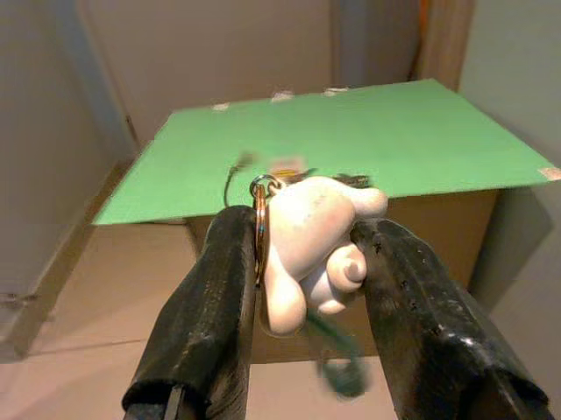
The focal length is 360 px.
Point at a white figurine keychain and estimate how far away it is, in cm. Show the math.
Pixel: (316, 215)
Opposite edges: (317, 177), (329, 313)
Size in pixels = √((329 − 317)² + (313 − 177)²) = 137 px
Real size ≈ 3.8 cm
Depth = focal length × real size / size in pixels = 360 × 3.8 / 137 = 10.0 cm
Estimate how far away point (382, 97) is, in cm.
78.3
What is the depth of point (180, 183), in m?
0.53
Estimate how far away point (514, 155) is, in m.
0.49
